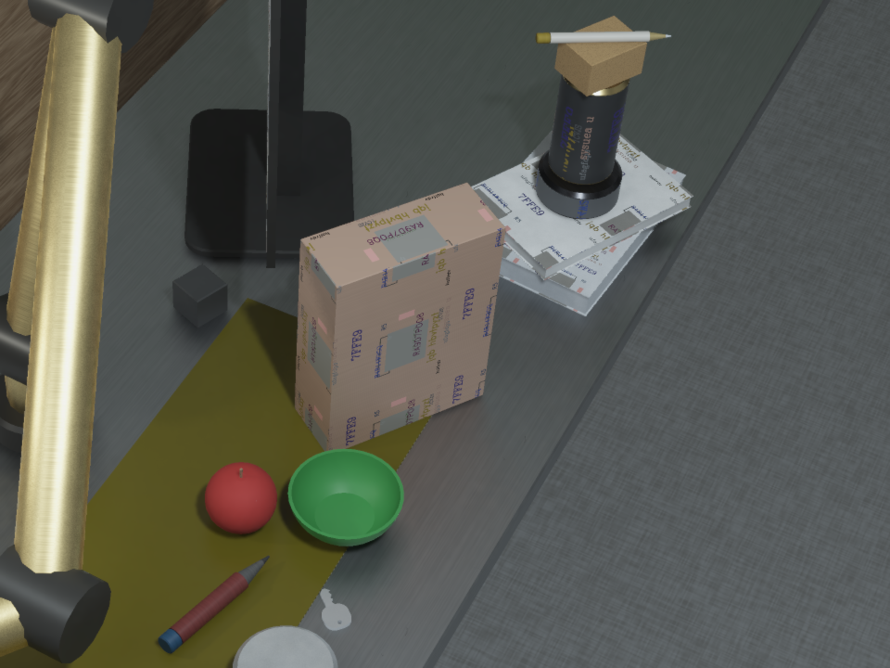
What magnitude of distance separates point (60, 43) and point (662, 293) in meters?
1.59

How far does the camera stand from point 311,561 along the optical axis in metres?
1.69

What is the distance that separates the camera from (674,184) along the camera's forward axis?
78.90 inches

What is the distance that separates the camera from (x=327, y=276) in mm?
1624

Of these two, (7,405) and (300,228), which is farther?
(300,228)

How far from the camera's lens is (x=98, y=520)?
66.91 inches

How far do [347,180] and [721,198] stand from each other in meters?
1.26

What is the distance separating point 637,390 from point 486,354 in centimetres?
107.7

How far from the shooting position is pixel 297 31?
6.045ft

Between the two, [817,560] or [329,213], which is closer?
[329,213]

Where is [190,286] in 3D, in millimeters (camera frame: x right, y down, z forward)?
(-242, -45, 1856)

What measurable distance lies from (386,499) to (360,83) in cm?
59.8

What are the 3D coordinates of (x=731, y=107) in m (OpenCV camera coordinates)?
(0.318, -0.252, 2.166)

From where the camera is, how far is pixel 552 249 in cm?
192.3

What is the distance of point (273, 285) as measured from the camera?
191.8 centimetres

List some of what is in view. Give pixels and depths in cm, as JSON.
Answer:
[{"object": "monitor", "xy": [242, 161], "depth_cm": 202.5}, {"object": "key", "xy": [334, 612], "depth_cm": 165.0}]

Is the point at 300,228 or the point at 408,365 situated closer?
the point at 408,365

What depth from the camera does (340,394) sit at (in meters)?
1.72
